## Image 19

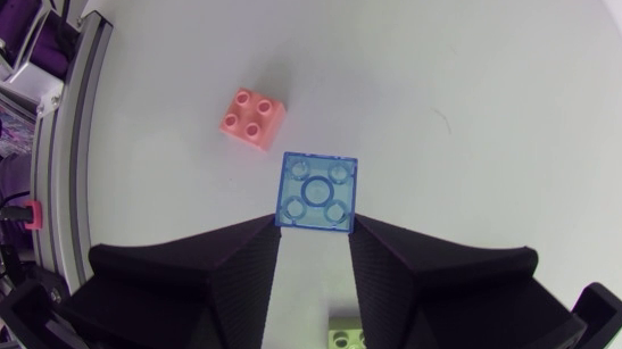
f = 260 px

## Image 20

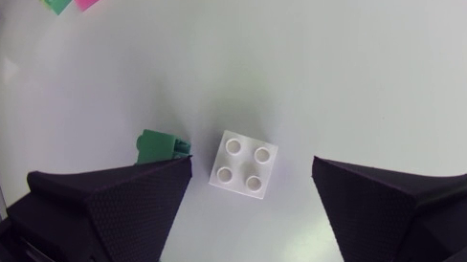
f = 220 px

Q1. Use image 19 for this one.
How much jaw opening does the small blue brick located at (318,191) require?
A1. 0.030m or so.

